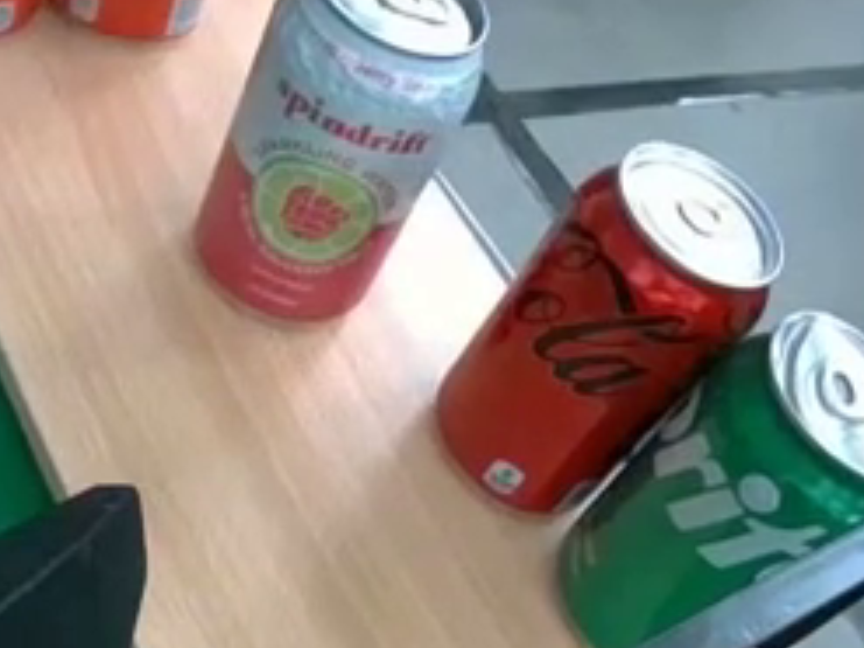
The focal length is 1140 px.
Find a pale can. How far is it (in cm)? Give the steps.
Location: (355, 99)
Opposite edges: (248, 84), (430, 175)
Span in pixels = √((430 − 248)² + (175 − 84)²) = 203 px
Physical span ≈ 6.0 cm
Distance = focal length × physical span ÷ span in pixels = 1140 × 6.0 ÷ 203 = 33.7 cm
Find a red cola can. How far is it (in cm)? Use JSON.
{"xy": [645, 288], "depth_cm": 31.1}
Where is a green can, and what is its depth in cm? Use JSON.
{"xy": [806, 432], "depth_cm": 28.5}
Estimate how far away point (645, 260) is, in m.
0.310
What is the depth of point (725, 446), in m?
0.301
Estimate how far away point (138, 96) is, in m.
0.435
